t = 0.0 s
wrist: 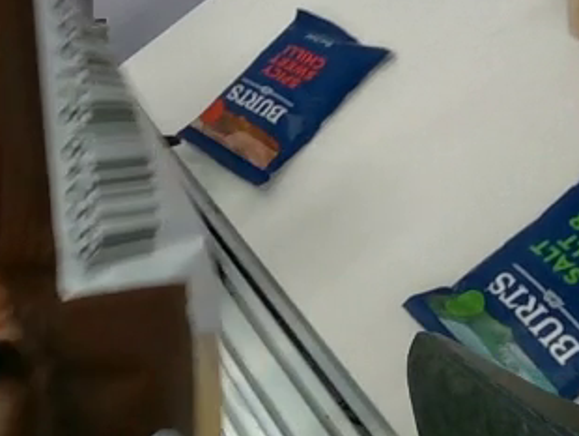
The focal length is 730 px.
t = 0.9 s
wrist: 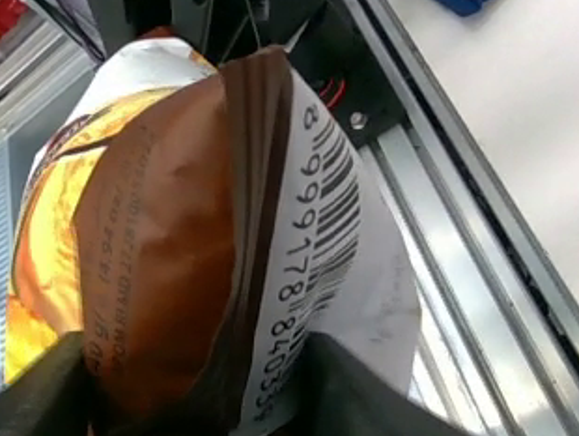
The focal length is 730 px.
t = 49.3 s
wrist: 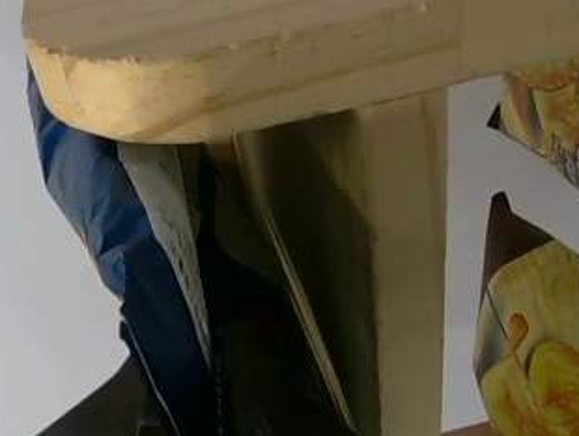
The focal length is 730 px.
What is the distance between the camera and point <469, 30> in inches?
4.6 inches
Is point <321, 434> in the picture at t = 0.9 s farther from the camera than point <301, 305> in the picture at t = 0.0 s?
no
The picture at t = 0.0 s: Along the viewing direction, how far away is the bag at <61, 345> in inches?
5.5 inches
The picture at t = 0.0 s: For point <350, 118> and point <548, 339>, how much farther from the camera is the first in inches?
8.3 inches
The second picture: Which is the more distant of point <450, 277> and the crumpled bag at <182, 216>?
point <450, 277>
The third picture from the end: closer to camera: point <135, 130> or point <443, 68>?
point <135, 130>
